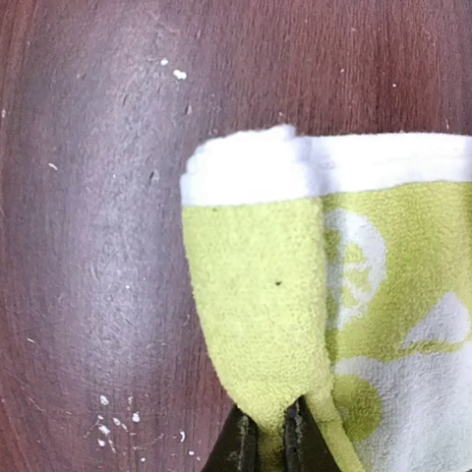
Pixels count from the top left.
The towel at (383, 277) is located 0.053 m from the end effector's fingertips.
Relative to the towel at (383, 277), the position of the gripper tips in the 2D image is lower.
